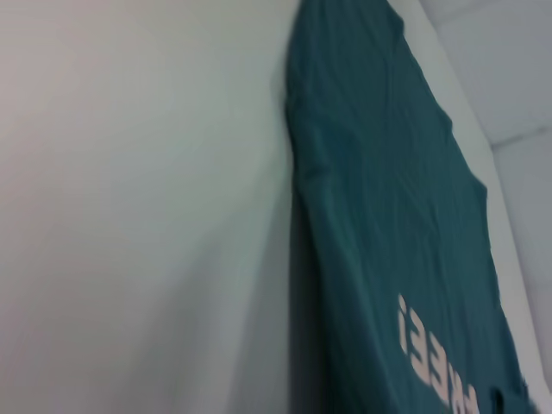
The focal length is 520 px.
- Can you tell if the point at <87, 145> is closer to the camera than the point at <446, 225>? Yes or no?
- Yes.
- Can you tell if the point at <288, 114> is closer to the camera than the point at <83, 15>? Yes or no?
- No.
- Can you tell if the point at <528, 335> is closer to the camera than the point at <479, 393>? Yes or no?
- No.
